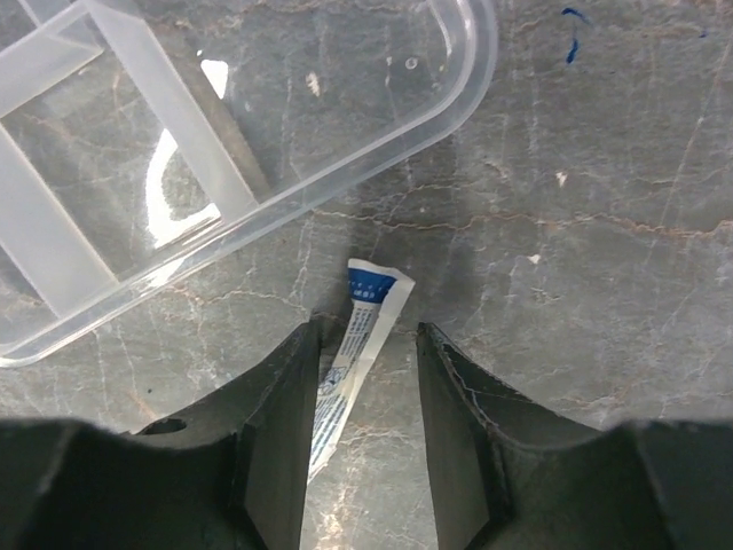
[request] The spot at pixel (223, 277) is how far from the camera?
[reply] around 14.7 cm
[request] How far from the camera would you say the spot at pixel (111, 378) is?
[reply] around 15.8 cm
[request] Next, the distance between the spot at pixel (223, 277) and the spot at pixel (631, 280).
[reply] around 12.2 cm
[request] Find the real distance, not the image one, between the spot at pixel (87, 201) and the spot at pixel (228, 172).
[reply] around 4.1 cm
